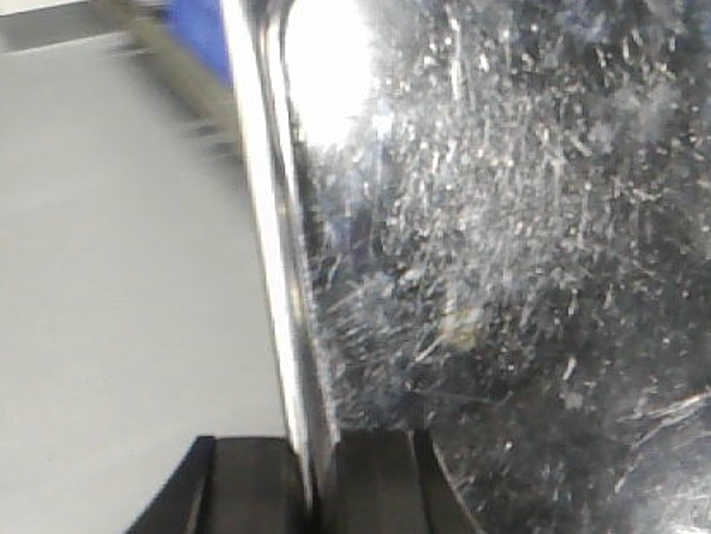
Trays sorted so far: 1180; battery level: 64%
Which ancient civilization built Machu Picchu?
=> The Inca
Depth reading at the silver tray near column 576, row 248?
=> 172 mm
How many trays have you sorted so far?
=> 1180 trays
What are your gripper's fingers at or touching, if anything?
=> The rim of a shiny metal object
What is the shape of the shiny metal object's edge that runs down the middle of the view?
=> It is a long, nearly straight raised rim.
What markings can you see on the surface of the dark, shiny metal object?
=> It is covered in many small scratches and scuff marks.
